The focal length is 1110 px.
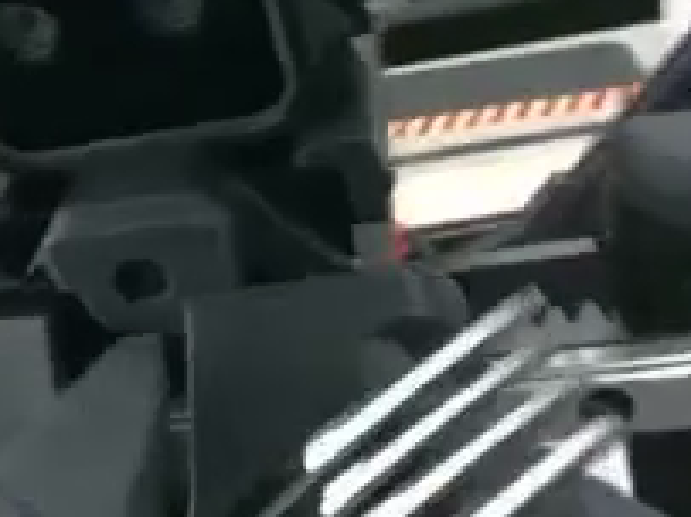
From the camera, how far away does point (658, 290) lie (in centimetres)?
13.3

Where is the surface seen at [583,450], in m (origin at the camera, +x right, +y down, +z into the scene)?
(0.016, 0.013, 0.082)

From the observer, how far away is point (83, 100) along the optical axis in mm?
131

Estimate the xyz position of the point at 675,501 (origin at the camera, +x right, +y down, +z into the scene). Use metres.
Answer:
(0.040, 0.030, 0.150)

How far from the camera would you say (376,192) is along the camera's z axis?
0.15 m

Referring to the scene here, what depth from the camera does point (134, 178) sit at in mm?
139

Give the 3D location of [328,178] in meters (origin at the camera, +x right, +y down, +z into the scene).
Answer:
(-0.003, -0.010, 0.143)

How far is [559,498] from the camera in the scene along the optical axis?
77 millimetres

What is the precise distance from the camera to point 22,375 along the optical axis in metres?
0.12

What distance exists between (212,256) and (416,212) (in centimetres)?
54.1

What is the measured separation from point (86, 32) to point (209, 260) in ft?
0.10

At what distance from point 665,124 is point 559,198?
44.9cm

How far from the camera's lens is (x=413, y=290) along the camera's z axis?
116 millimetres

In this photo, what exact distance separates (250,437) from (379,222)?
49 mm

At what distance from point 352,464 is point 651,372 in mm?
54

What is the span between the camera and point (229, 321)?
0.12m

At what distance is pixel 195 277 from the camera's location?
0.14 m
